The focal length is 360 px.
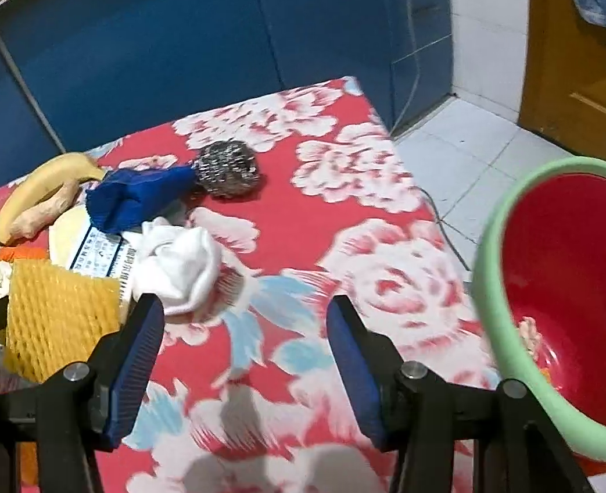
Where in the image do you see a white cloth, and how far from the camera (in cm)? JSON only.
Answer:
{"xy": [186, 270], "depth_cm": 18.2}

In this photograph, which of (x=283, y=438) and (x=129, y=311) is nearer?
(x=283, y=438)

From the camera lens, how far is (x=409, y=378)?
8.0 cm

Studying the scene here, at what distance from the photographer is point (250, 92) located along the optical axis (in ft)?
2.251

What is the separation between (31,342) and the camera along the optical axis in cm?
16.0

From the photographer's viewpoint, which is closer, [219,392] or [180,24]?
[219,392]

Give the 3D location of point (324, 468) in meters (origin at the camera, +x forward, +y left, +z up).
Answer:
(0.145, -0.014, -0.105)

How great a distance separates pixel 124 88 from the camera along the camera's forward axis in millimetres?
516

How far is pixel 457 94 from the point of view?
121.4 cm

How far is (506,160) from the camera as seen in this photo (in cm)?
99.4

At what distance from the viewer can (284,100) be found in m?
0.358

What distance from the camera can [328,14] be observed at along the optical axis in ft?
2.257

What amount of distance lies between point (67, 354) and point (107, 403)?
13.4 cm

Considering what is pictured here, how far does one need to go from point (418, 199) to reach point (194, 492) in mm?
225

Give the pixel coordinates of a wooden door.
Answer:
(598, 57)

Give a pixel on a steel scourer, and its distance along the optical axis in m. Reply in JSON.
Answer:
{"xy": [228, 168], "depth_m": 0.242}

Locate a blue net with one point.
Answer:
(132, 197)

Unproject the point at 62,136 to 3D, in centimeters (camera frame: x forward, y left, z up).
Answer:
(48.9, 40.8, 18.3)

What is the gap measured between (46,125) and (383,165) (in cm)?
54.4

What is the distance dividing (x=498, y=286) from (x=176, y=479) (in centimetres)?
21.3
